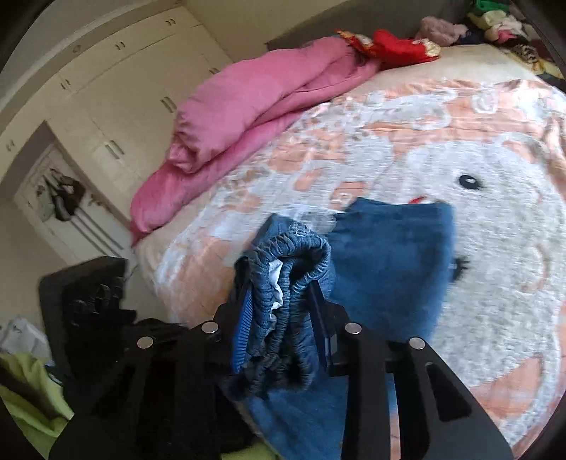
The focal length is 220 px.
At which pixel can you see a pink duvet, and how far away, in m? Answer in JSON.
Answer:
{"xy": [248, 106], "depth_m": 0.525}

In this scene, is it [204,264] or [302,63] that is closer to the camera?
[204,264]

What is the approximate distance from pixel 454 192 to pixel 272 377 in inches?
9.37

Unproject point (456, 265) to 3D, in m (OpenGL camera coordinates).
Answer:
(0.137, -0.025, -0.127)

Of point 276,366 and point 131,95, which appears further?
point 131,95

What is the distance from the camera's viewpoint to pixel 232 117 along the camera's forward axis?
0.52m

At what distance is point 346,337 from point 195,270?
1.099 ft

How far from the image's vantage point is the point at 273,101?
0.57 m

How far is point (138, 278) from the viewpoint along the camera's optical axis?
2.27m

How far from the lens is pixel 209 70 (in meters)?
2.08

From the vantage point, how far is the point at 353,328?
0.253ft

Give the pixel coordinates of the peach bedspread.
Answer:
[460, 142]

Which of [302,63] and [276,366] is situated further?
[302,63]

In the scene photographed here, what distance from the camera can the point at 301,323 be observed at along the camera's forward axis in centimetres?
11.6

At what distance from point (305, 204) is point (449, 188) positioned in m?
0.19

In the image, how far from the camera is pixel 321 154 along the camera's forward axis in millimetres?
367

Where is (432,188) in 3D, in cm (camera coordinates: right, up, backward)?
(16.5, 4.8, -19.1)

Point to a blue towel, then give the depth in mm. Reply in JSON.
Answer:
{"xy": [393, 258], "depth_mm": 152}

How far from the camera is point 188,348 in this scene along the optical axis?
0.214ft

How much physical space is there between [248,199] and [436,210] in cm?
34.1
